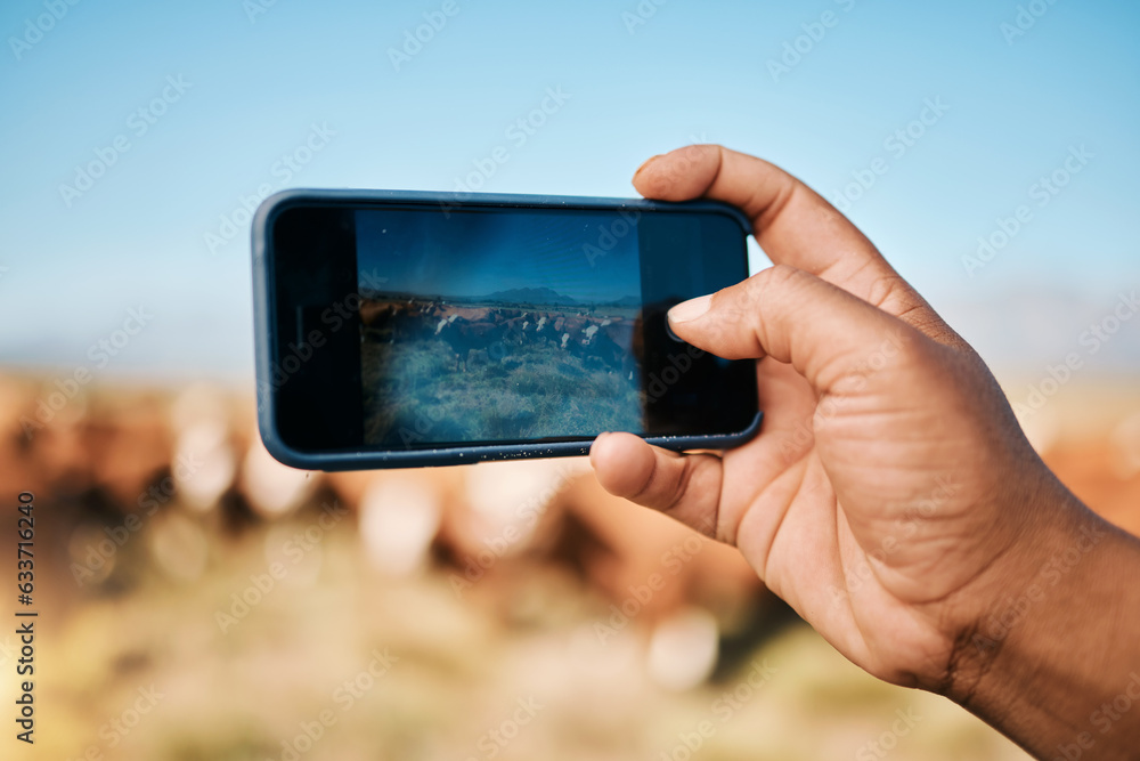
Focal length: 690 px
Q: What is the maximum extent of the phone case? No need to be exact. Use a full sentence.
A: Lengthwise, the phone case comes in at around 0.14 m.
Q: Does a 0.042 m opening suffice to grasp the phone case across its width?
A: no
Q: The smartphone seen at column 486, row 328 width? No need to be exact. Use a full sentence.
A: The width across the smartphone seen at column 486, row 328 works out to 0.08 m.
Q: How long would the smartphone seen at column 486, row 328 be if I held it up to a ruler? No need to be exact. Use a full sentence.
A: From one end to the other, the smartphone seen at column 486, row 328 is roughly 0.14 m.
